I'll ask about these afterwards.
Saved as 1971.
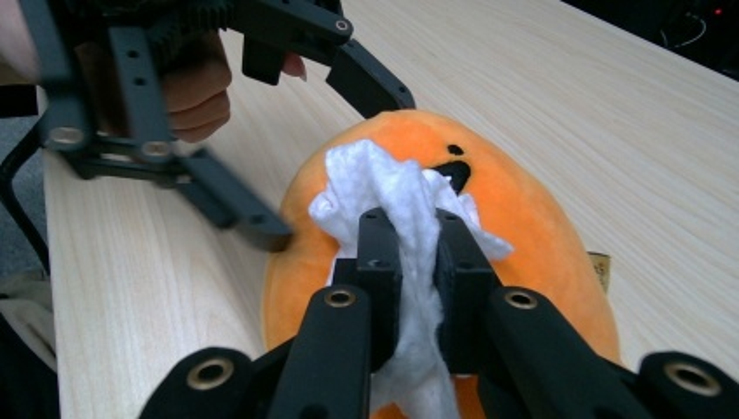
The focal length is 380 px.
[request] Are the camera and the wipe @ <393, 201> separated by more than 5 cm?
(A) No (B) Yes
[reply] (B) Yes
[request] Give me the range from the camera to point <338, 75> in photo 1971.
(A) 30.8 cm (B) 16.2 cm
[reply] (B) 16.2 cm
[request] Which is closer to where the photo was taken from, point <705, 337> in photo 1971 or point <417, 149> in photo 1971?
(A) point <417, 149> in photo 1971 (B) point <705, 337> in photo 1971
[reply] (A) point <417, 149> in photo 1971
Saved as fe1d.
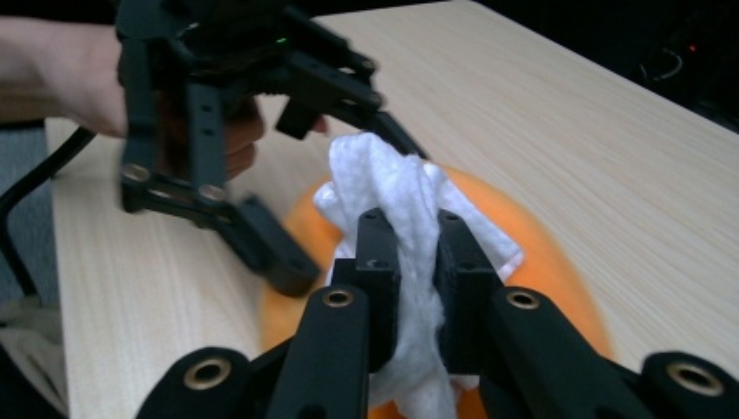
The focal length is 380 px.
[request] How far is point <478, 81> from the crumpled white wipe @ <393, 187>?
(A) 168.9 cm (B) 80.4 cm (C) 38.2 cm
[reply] (C) 38.2 cm
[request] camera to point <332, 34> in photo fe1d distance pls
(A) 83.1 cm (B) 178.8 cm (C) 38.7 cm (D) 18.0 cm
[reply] (D) 18.0 cm
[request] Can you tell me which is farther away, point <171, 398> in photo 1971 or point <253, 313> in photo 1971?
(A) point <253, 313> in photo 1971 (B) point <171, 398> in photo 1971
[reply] (A) point <253, 313> in photo 1971
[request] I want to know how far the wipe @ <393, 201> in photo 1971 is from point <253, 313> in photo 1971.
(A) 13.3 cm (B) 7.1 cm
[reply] (A) 13.3 cm
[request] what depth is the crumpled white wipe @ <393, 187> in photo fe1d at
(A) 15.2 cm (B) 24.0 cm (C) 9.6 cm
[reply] (C) 9.6 cm
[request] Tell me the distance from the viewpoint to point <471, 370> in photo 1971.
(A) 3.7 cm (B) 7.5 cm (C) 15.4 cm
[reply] (B) 7.5 cm
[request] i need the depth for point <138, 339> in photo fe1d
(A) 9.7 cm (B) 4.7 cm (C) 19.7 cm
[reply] (C) 19.7 cm
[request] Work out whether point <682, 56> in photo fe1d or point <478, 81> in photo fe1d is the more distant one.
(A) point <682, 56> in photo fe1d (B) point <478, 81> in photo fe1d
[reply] (A) point <682, 56> in photo fe1d
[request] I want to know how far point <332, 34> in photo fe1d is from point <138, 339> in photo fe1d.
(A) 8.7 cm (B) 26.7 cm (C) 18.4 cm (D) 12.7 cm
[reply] (C) 18.4 cm
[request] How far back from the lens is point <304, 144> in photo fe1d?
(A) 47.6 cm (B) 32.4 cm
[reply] (B) 32.4 cm
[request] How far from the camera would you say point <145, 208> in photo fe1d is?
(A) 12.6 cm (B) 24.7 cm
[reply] (A) 12.6 cm
